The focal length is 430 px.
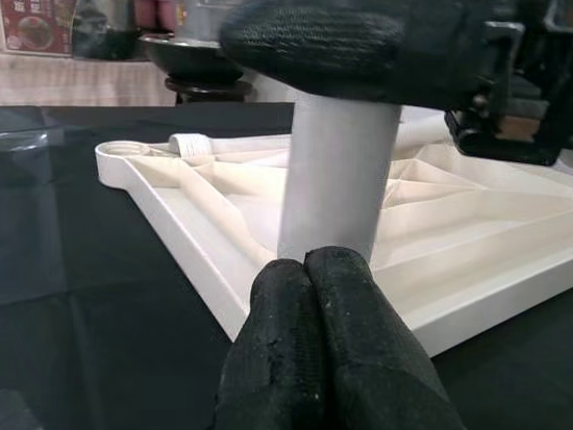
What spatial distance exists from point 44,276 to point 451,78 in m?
0.258

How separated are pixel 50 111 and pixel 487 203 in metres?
0.577

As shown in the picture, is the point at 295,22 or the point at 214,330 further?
the point at 214,330

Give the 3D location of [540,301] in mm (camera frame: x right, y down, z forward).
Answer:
(161, 55, 268)

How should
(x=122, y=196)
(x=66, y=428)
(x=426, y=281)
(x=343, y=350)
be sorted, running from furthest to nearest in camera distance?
(x=122, y=196)
(x=426, y=281)
(x=66, y=428)
(x=343, y=350)

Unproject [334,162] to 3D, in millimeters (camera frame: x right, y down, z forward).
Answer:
(13, -14, 117)

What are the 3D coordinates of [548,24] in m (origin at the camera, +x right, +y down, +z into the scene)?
(0.061, -0.044, 0.099)

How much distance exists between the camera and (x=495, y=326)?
257 millimetres

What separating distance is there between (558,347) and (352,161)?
8.67 inches

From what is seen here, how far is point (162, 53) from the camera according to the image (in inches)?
40.80

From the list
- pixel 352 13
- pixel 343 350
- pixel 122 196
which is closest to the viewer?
pixel 343 350

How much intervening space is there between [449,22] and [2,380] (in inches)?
8.78

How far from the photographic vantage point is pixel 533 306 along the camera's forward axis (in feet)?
0.919

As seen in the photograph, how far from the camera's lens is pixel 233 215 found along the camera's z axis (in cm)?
30.1

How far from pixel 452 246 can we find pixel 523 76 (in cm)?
15.2

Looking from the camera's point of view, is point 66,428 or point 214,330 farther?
point 214,330

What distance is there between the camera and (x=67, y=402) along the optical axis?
0.181 m

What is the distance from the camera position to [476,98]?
0.105 m

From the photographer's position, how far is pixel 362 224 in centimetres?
12.5

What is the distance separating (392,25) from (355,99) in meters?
0.019

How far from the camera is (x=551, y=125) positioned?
11.1 cm

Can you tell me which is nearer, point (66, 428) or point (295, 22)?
point (295, 22)

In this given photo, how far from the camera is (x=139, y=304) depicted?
24.7 centimetres
